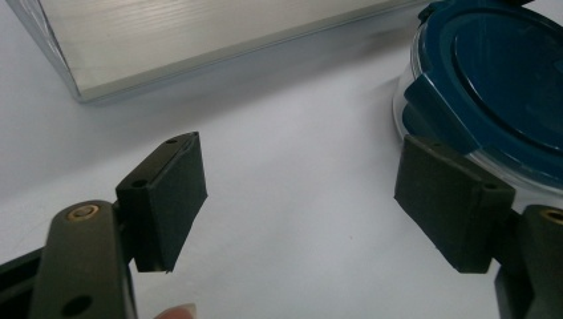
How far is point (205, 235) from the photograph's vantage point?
0.160 meters

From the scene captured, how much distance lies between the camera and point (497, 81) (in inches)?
6.59

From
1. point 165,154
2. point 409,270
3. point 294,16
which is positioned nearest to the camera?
point 165,154

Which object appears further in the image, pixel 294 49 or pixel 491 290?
pixel 294 49

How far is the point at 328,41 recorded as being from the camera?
0.841 ft

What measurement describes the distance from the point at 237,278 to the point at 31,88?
17.6 cm

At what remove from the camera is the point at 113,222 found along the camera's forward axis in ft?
0.219

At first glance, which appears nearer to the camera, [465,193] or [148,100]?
[465,193]

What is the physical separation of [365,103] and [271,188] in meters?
0.110

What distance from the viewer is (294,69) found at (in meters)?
0.232

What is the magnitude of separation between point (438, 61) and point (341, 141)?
0.078m

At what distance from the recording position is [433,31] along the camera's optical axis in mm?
177

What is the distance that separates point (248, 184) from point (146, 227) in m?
0.106

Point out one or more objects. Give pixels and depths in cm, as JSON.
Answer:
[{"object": "round container", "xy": [491, 85], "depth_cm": 16.5}]

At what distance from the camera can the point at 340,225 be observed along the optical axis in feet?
0.585

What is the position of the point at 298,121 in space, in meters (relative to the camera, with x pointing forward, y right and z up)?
(0.209, 0.013, 0.027)

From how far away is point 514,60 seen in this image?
0.180m

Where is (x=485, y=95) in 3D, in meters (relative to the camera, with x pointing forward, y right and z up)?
(0.160, 0.115, 0.036)
